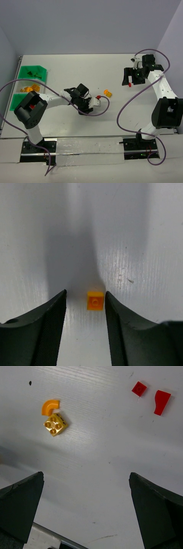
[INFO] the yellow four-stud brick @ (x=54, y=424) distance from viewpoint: 27.3 cm
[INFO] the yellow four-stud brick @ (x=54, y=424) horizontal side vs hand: left
